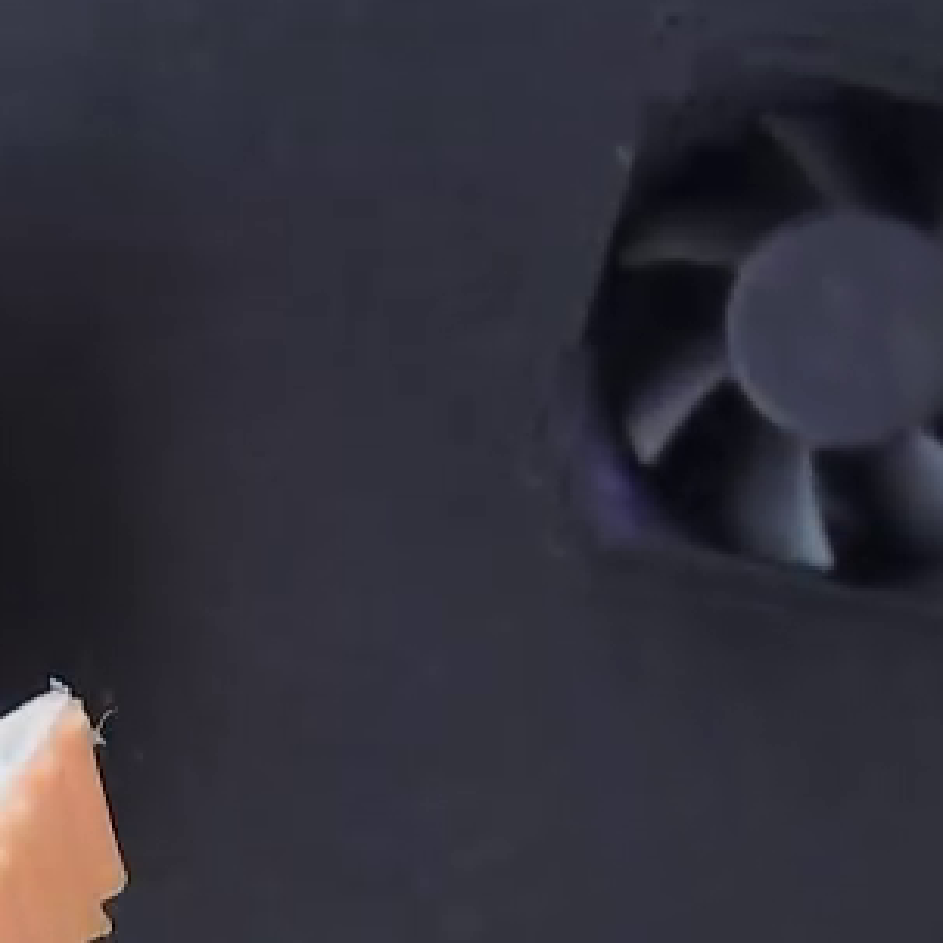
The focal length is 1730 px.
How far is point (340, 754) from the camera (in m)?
0.327
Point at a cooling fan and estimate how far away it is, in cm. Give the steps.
Pixel: (866, 290)
Opposite edges: (802, 573), (908, 96)
Span in the image = sqrt((908 - 802)**2 + (573 - 96)**2) = 489 px
Actual span ~ 8.8 cm
Depth = focal length * actual span / span in the image = 1730 * 8.8 / 489 = 31.1 cm
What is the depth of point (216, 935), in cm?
32.4
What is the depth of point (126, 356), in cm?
34.2
